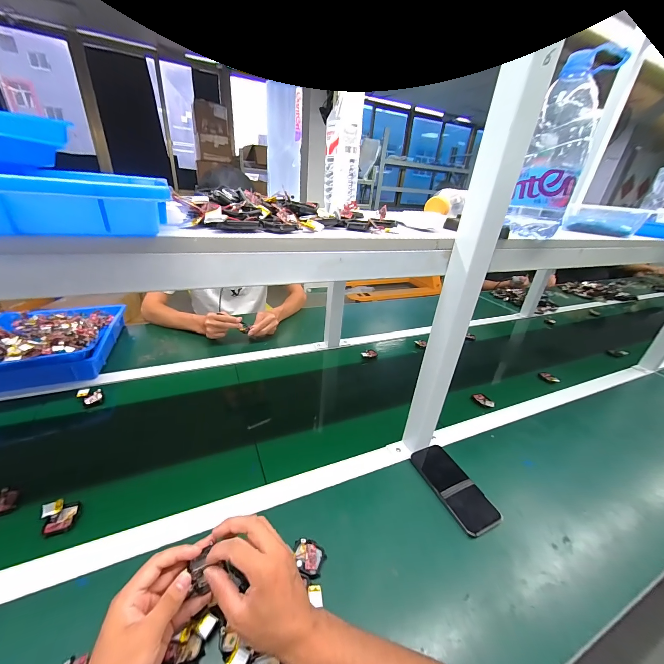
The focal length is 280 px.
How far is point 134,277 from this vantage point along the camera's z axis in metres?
0.279

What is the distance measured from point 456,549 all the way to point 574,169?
1.918ft

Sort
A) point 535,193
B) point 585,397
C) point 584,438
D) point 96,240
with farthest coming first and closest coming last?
point 585,397 → point 584,438 → point 535,193 → point 96,240

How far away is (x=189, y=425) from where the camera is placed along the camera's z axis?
3.751 feet

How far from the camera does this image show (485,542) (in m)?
0.433

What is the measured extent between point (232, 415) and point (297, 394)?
0.898 feet

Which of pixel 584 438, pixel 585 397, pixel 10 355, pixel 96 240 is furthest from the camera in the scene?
pixel 585 397

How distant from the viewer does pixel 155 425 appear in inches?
43.00

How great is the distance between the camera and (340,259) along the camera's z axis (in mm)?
356

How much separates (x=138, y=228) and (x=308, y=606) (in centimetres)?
41.7

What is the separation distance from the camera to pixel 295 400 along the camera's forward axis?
1218mm

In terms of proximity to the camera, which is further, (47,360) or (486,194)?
(47,360)

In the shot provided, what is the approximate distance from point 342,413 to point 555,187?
2.591ft

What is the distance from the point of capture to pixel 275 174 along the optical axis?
0.524 m

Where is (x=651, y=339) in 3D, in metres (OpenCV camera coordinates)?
(0.924, 0.021, 0.824)

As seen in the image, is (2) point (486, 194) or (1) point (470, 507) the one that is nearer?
(2) point (486, 194)

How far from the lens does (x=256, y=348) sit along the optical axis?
0.925 m

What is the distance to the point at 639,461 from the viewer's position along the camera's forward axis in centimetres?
57.9

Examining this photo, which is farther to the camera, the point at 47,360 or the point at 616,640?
the point at 616,640

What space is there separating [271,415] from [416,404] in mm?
819

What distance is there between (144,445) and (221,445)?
0.273m

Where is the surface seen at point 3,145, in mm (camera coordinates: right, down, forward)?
(-381, -216, 330)

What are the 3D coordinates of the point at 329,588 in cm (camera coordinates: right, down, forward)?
(-0.3, 33.5, 37.1)
